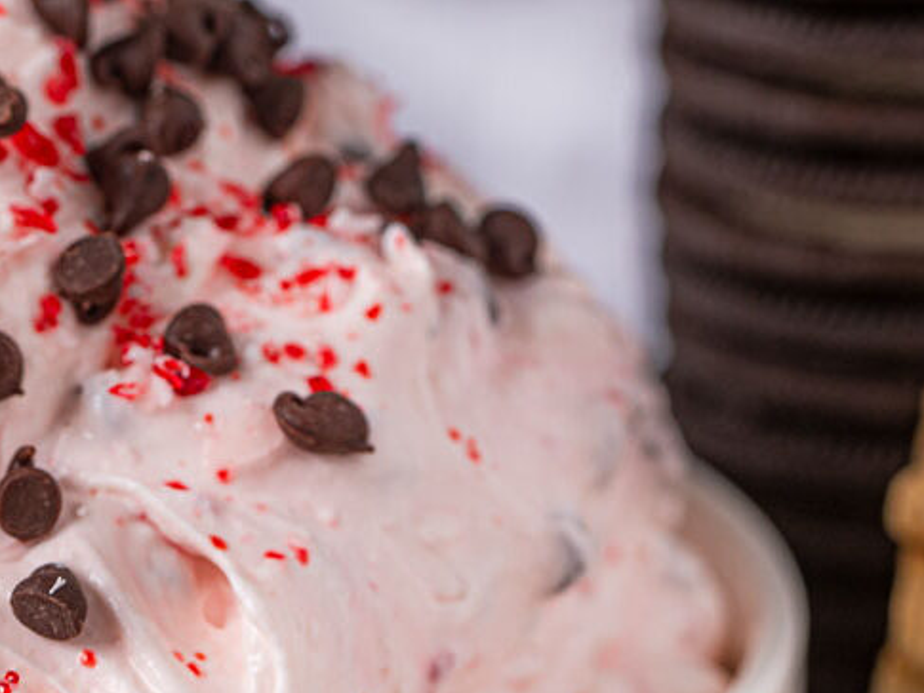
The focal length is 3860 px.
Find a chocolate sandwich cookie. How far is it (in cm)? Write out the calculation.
Pixel: (795, 387)
Edge pixels: (673, 368), (919, 404)
Size in the image = sqrt((919 - 673)^2 + (404 - 368)^2) = 249 px
Real size: about 2.1 cm
Distance = focal length * real size / size in the image = 3860 * 2.1 / 249 = 32.6 cm
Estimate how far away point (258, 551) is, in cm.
24.2
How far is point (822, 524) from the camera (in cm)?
32.8
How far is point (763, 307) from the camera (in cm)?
32.7
